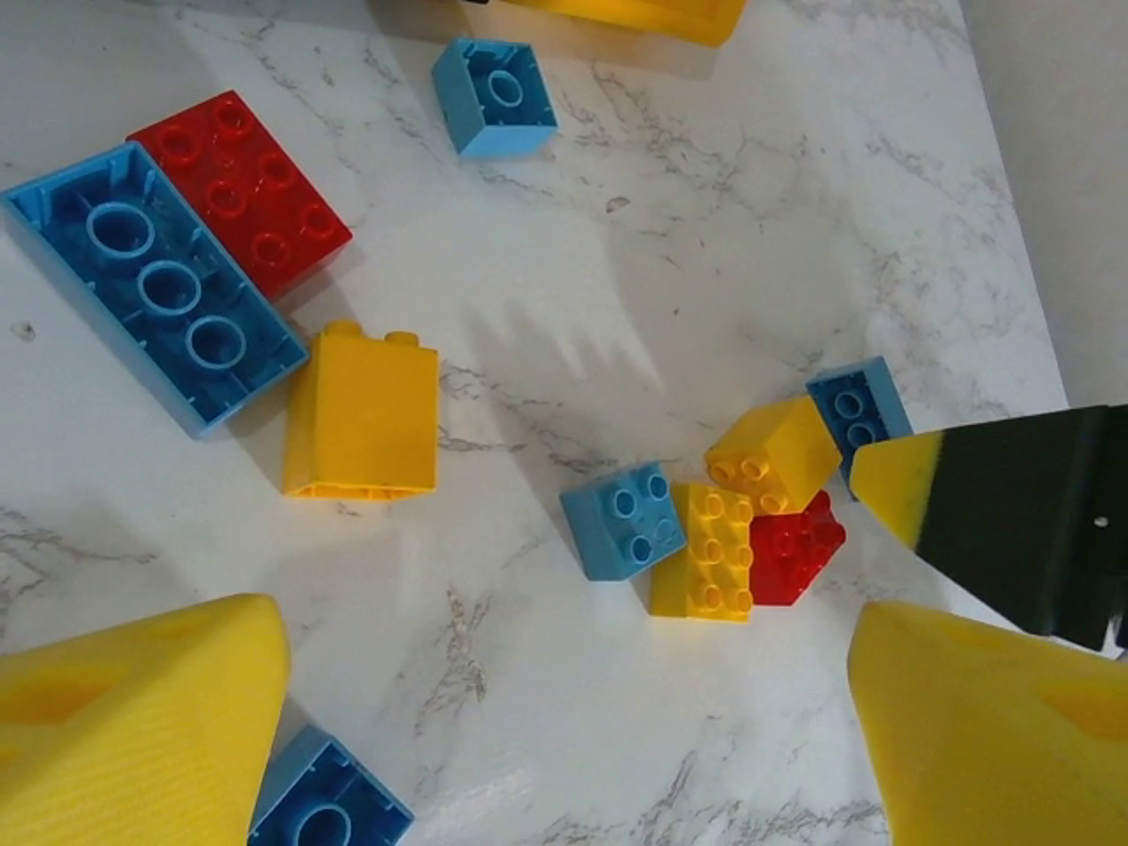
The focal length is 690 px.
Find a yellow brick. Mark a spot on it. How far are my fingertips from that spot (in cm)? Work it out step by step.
Where the fingertips would meet: at (568, 635), depth ≈ 9.5 cm
Yellow brick: at (778, 457), depth ≈ 26.0 cm
Forward = object depth - fingertip depth = 26.0 - 9.5 = 16.5 cm
Right of the fingertips ≈ 8.1 cm
Down from the fingertips ≈ -1.6 cm
Straight-line distance = √(forward² + right² + down²) = √(16.5² + 8.1² + (-1.6)²) = 18.5 cm
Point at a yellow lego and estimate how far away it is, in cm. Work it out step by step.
Position in the image: (698, 582)
Edge pixels: (701, 485), (701, 617)
Span in pixels = 617 - 485 = 132 px
Real span ≈ 4.6 cm
Distance = focal length × real span / span in pixels = 690 × 4.6 / 132 = 24.0 cm
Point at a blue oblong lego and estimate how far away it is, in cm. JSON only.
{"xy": [103, 224], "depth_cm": 15.8}
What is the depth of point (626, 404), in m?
0.263
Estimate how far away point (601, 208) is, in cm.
27.5
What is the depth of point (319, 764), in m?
0.162
